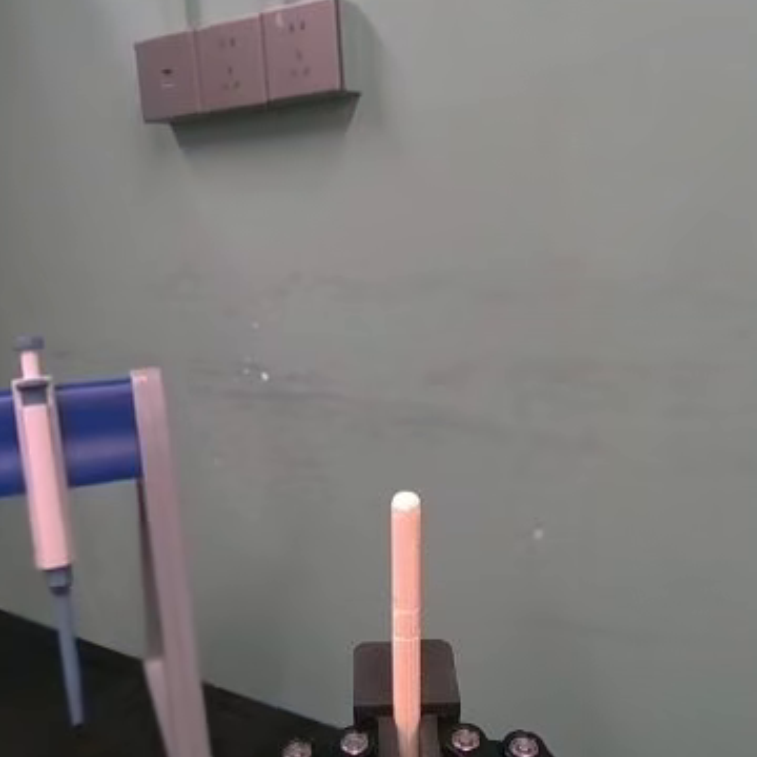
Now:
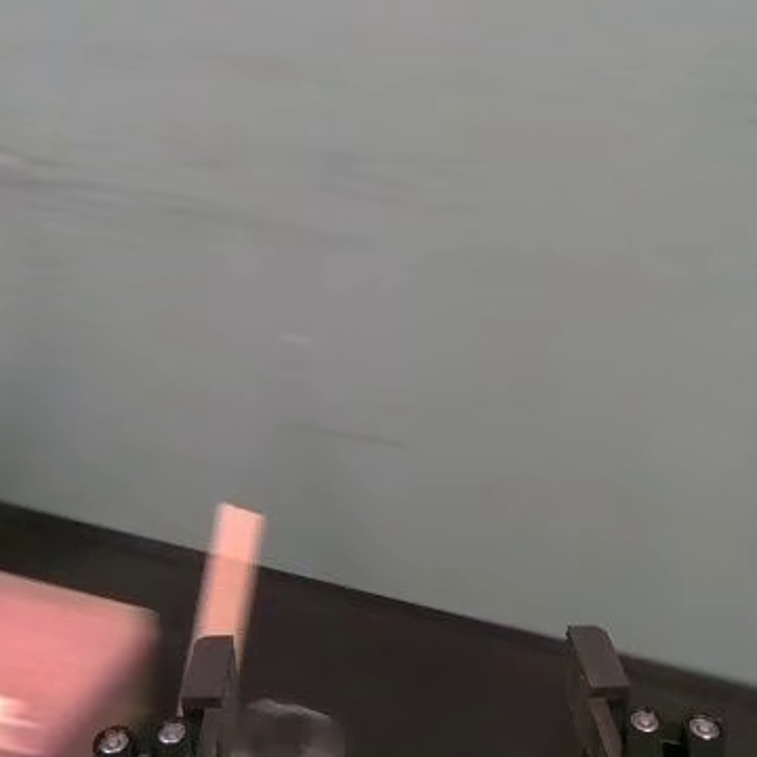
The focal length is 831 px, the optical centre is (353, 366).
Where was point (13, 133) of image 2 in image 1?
[269, 354]
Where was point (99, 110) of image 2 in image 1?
[341, 331]
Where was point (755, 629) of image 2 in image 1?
out of view
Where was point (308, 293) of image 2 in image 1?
[541, 486]
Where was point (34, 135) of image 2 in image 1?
[287, 355]
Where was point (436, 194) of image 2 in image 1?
[661, 389]
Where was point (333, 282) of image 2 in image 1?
[565, 475]
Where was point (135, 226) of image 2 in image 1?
[377, 429]
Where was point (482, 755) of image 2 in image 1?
out of view
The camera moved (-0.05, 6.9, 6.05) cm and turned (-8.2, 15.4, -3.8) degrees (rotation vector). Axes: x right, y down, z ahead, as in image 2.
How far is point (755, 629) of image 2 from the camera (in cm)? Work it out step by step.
In image 1: out of view, so can't triangulate
Depth ≈ 71.3 cm
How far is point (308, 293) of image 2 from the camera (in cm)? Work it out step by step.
In image 1: (541, 486)
Lens distortion: small
Without the rotation = (541, 486) rotated by (8.2, -15.4, 3.8) degrees = (309, 369)
Shift in y = 369 − 293 = 76 px
Pixels from centre = 369 − 366 = 3 px
Depth = (focal length × move down − pixels from centre × move ahead) / shift = (831 × 6.9 − 3 × 6.05) / 76 = (5733.9 − 18.15) / 76 = 5715.75 / 76 = 75.2 cm
